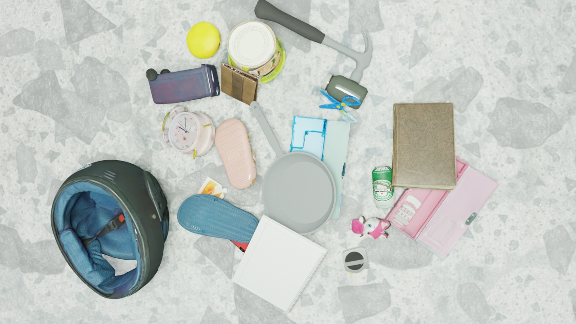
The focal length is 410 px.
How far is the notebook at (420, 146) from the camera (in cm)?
99.8
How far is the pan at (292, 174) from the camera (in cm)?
101.5
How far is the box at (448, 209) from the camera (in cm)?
102.5
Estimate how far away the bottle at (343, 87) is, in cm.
102.5
